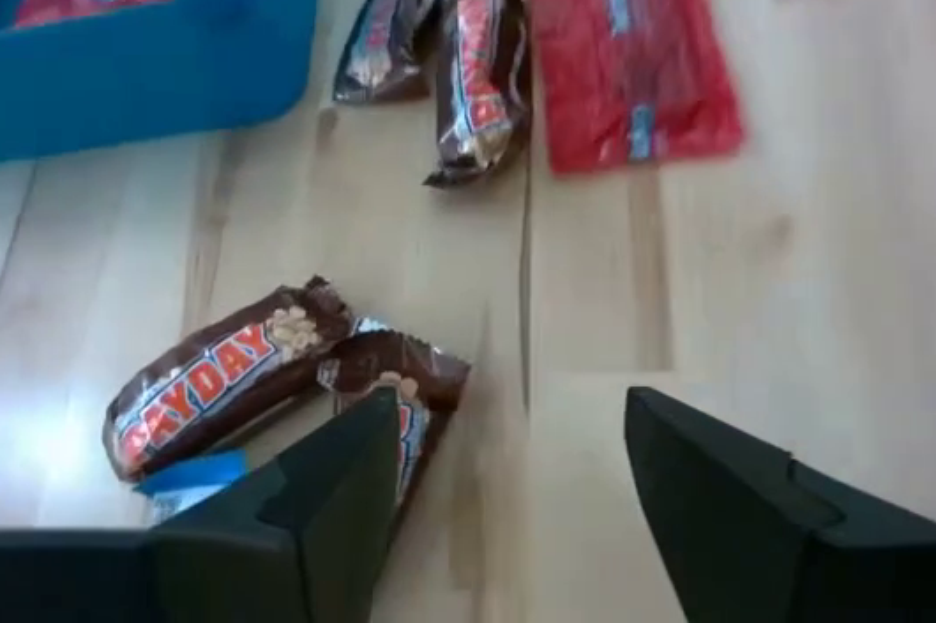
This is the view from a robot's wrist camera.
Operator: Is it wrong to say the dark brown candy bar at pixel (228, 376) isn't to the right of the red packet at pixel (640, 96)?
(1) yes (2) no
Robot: (2)
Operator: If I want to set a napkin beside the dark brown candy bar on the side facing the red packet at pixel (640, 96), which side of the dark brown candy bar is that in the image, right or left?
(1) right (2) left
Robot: (1)
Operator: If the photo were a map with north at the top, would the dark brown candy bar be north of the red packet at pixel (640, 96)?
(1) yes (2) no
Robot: (2)
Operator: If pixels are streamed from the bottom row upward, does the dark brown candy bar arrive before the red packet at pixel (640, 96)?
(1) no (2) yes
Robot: (2)
